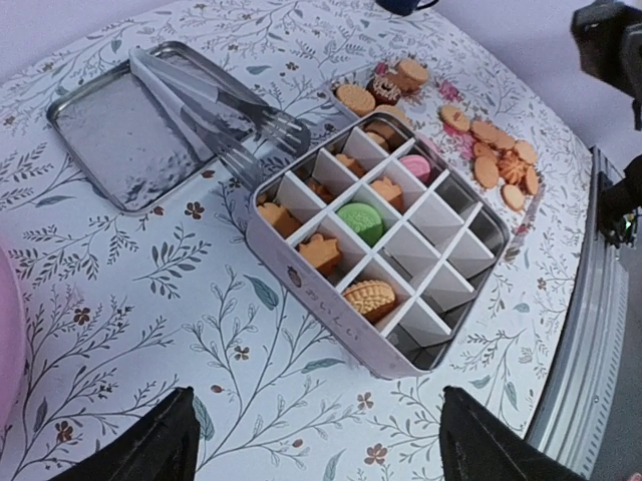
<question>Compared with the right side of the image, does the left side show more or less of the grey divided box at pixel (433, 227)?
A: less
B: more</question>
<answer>A</answer>
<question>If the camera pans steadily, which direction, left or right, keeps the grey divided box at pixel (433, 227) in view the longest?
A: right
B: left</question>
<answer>A</answer>
